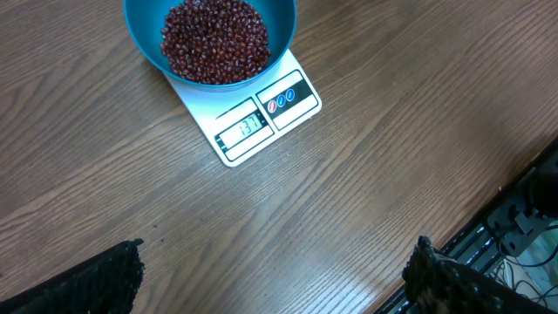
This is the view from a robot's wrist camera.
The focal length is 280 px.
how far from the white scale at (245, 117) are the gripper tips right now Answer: Estimated at 278 mm.
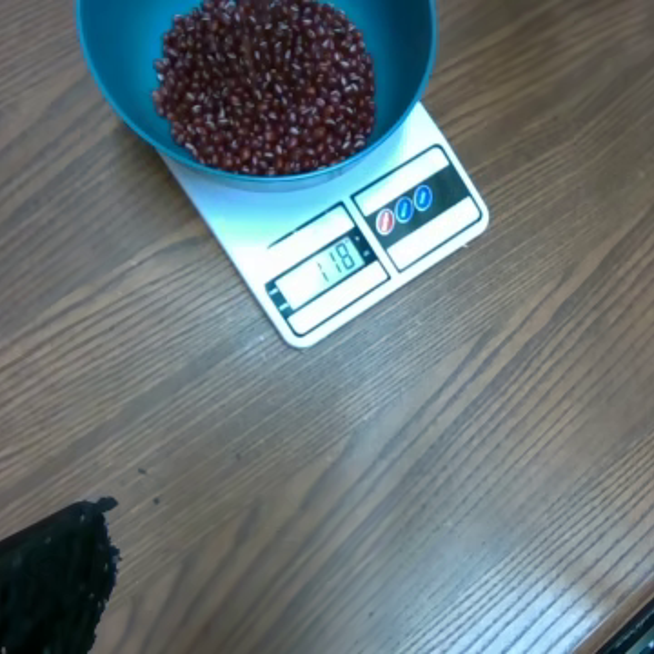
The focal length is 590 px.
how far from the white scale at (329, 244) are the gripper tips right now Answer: Estimated at 278 mm.
